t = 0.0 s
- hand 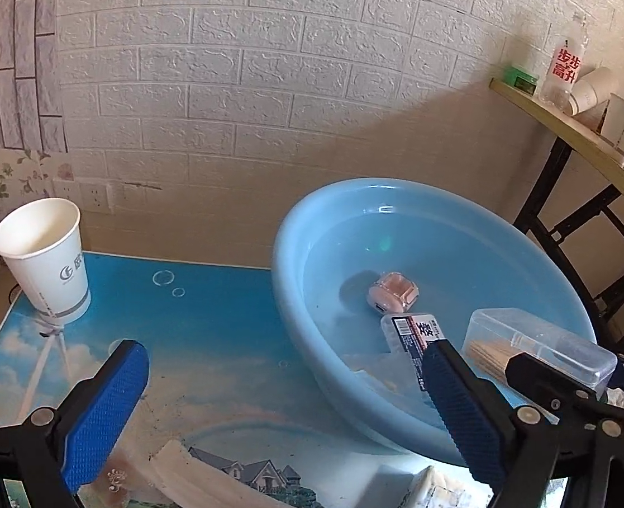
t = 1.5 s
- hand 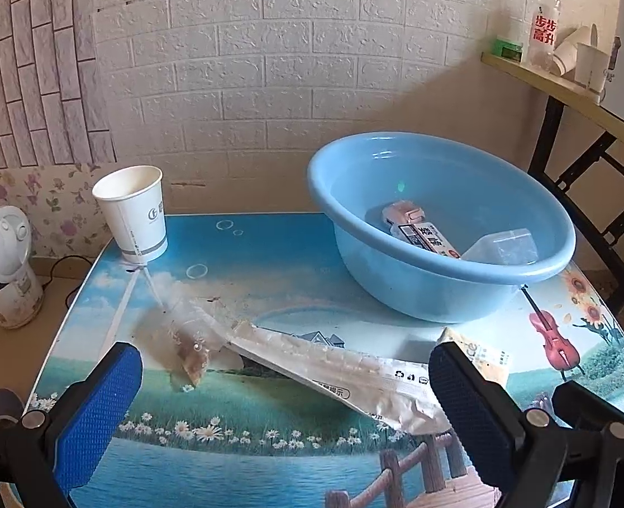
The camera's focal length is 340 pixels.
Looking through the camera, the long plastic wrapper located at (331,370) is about 8.4in away.
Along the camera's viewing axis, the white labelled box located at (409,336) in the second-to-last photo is 10.0in out.
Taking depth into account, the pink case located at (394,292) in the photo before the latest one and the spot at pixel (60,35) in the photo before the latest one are 28.9in apart.
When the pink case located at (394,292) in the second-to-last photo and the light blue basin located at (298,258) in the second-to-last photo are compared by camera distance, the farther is the pink case.
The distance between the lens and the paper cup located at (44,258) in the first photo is 6.9in.
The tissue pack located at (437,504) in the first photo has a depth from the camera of 6.2in.
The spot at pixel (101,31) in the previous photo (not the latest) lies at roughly 17.7in from the camera.
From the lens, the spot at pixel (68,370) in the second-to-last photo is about 7.6in away.
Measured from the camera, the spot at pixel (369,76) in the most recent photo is 25.9in away.
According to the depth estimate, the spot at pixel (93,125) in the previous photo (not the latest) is 22.7in from the camera.
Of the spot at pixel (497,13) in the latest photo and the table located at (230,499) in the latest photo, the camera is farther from the spot at pixel (497,13) in the latest photo.
